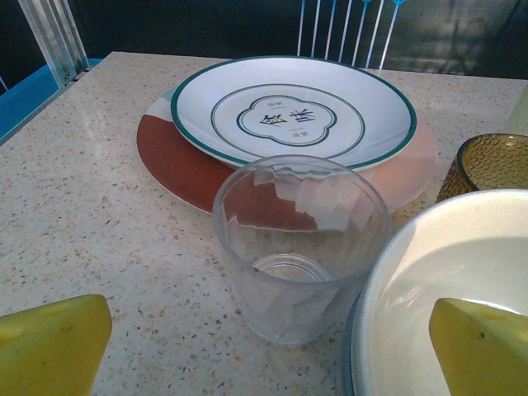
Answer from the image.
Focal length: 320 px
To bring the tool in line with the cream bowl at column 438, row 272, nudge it right.
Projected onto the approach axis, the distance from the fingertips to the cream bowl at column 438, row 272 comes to 0.031 m.
